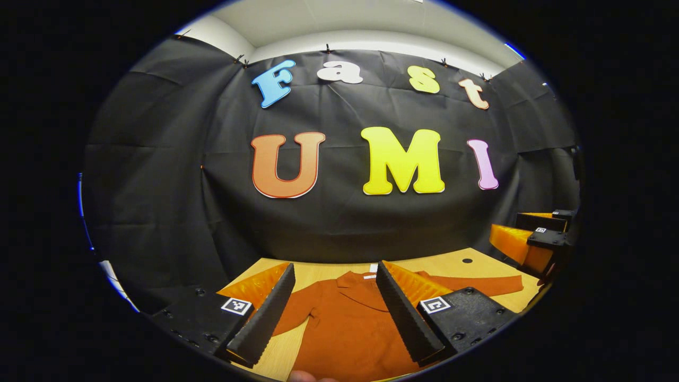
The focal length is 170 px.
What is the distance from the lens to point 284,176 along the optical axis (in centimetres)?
67.7

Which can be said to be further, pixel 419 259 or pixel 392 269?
pixel 419 259

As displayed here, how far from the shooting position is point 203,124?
1.940 feet

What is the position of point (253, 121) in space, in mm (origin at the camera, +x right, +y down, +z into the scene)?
(-428, -413, 697)

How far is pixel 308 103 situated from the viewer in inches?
26.97

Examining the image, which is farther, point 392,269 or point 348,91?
point 348,91

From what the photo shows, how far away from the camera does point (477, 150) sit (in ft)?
2.116

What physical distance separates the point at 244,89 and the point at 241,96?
0.209 ft

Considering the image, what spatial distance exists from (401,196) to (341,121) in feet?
1.447

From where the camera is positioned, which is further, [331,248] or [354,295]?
[331,248]

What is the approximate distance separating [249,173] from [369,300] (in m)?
0.727

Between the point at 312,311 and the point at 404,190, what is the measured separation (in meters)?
0.593

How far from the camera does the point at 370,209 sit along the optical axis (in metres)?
0.654

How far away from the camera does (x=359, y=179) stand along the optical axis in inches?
26.10

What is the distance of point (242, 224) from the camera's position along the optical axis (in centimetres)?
70.3

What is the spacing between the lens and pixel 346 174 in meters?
0.667

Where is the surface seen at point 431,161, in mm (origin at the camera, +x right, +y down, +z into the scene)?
(399, -163, 646)
